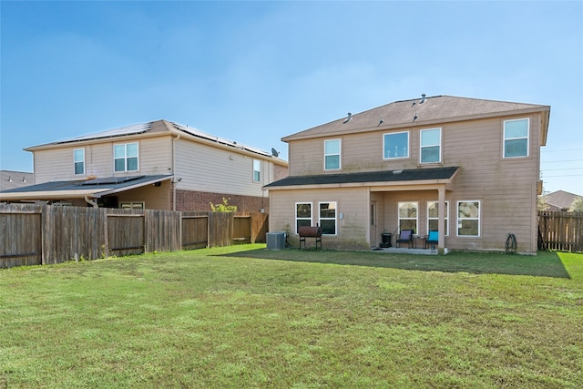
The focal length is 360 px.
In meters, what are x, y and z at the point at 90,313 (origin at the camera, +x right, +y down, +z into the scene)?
(-2.96, 1.76, 5.26)

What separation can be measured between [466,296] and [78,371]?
5.88 m

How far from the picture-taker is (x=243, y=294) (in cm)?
648

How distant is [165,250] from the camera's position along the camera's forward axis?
1479 centimetres

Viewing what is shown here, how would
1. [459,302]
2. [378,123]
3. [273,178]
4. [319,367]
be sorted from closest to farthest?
[319,367], [459,302], [378,123], [273,178]

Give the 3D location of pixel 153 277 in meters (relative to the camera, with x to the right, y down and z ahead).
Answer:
(-3.28, 1.97, 8.45)

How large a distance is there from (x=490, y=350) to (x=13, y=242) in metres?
11.8

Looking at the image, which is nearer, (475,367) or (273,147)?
(475,367)

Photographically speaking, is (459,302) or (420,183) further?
(420,183)

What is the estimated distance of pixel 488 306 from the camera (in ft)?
18.4

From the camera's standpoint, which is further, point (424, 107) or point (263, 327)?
point (424, 107)

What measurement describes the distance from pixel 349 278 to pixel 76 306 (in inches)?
211

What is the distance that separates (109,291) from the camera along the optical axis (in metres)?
6.76

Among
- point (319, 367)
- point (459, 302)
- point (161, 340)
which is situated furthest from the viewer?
point (459, 302)

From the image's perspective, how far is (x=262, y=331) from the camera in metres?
4.46

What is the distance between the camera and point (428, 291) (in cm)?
673

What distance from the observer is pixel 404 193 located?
1555 cm

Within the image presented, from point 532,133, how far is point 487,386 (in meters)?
12.8

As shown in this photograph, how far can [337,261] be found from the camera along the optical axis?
36.5 ft

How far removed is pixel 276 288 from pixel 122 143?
1649 centimetres

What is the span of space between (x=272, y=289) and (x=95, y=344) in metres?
3.52

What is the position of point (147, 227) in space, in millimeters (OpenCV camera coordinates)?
(-5745, 1305, 14172)

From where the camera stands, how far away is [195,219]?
1645 cm
